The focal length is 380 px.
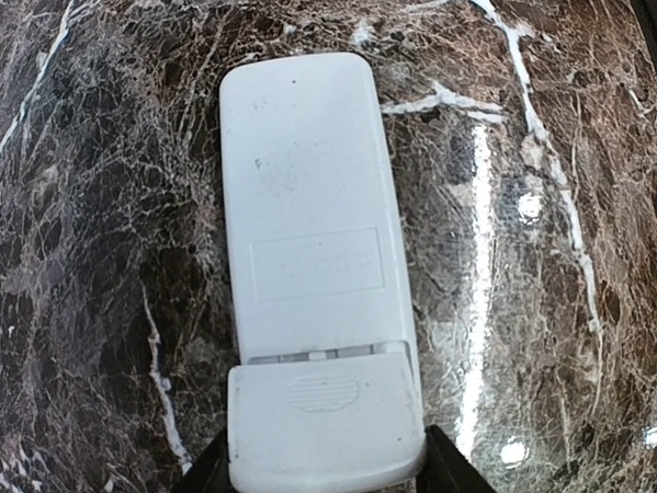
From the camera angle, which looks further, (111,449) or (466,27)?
(466,27)

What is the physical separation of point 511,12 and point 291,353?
17.8 centimetres

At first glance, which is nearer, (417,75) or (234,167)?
(234,167)

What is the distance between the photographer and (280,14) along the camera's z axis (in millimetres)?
142

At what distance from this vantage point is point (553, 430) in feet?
0.39

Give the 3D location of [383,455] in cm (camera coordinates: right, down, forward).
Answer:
(1.3, 4.9, 7.9)

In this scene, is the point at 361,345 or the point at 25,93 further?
the point at 25,93

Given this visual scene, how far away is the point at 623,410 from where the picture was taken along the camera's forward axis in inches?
4.64

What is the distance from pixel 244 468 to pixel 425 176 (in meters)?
0.11

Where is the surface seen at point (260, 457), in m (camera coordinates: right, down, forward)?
(-0.016, 0.050, 0.078)

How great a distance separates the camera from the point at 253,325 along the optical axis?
4.28 inches

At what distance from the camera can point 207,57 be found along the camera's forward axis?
0.457ft

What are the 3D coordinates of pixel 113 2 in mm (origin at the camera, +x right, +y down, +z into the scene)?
(-112, -128, 146)

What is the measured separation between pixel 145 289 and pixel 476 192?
12.7 cm

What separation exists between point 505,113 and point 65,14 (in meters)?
0.23

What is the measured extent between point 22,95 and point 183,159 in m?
0.12

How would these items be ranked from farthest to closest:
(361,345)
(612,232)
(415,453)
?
1. (612,232)
2. (361,345)
3. (415,453)

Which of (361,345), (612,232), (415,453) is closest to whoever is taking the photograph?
(415,453)

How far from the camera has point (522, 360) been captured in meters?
0.12

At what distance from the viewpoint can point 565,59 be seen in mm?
139

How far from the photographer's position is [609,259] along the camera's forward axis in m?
0.13

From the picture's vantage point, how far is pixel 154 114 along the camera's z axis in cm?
13.6

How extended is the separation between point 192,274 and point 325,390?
0.07 metres
